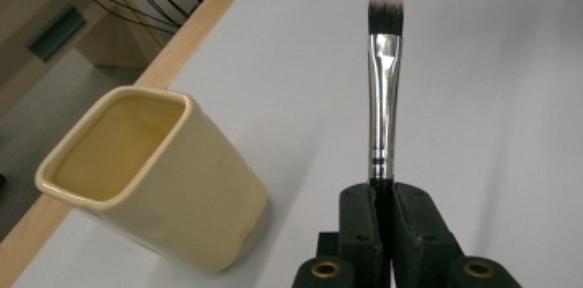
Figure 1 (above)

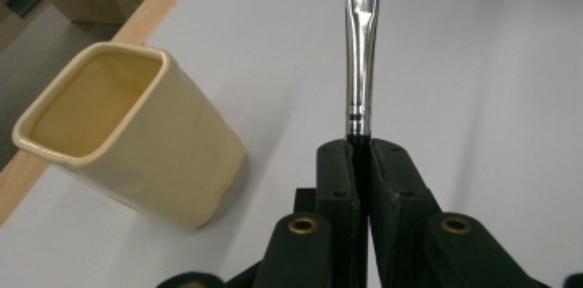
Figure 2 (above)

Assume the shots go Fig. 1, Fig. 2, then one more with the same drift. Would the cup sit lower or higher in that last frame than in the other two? higher
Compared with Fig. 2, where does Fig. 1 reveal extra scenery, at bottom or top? top
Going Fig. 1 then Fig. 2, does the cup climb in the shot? yes
